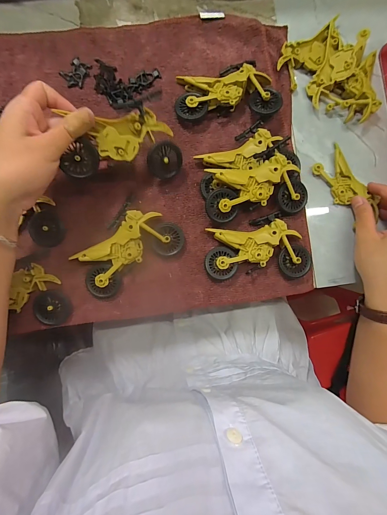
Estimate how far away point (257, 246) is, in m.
0.29
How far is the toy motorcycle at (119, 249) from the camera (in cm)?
29.3
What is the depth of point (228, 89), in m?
0.29
